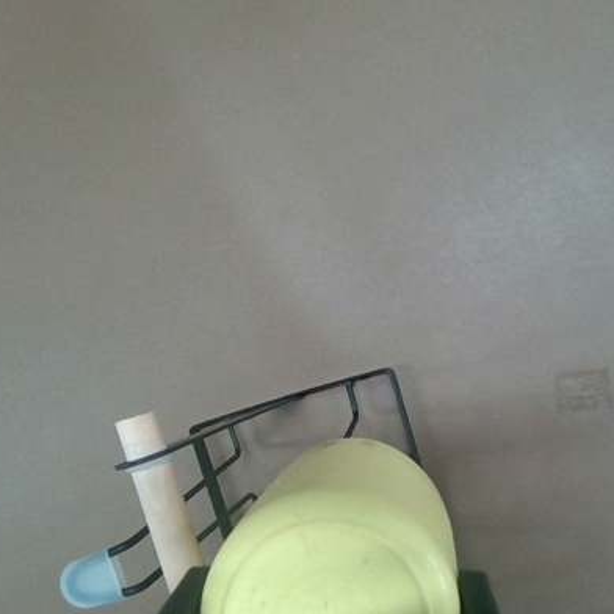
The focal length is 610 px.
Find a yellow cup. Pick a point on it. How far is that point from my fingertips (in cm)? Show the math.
Where the fingertips would meet: at (341, 599), depth ≈ 16.4 cm
Yellow cup: at (331, 610), depth ≈ 12.5 cm
Ahead = object depth − fingertip depth = 12.5 − 16.4 = -3.9 cm
Right of the fingertips ≈ 0.0 cm
Down from the fingertips ≈ -1.2 cm
Distance = √(ahead² + right² + down²) = √((-3.9)² + 0.0² + (-1.2)²) = 4.1 cm
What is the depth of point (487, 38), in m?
0.335
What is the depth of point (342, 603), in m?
0.125
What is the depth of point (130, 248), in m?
0.378
